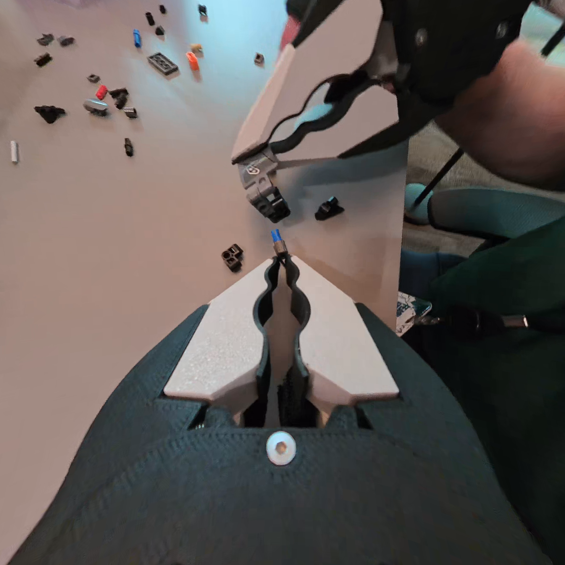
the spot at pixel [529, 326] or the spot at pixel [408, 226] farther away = the spot at pixel [408, 226]
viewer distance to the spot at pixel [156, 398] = 6.2 cm
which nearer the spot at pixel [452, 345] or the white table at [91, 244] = the white table at [91, 244]
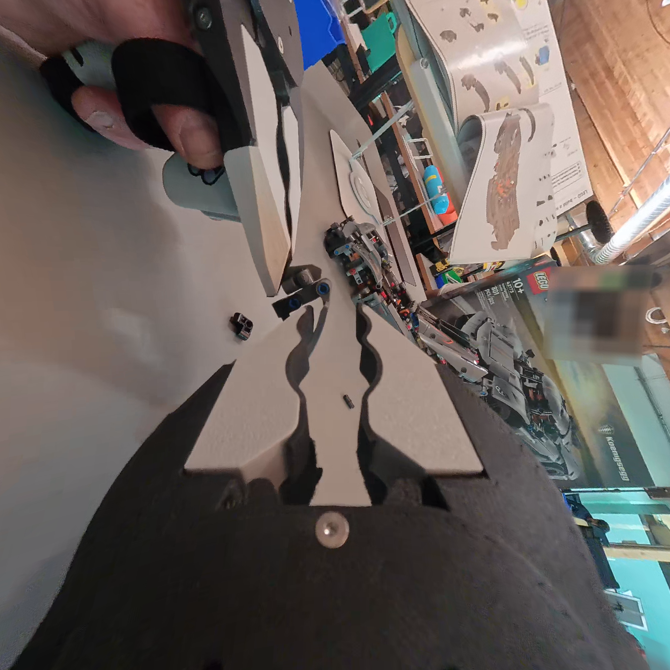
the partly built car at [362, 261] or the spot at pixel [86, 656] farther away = the partly built car at [362, 261]
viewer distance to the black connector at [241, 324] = 20.5 cm
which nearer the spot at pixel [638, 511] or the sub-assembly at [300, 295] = the sub-assembly at [300, 295]
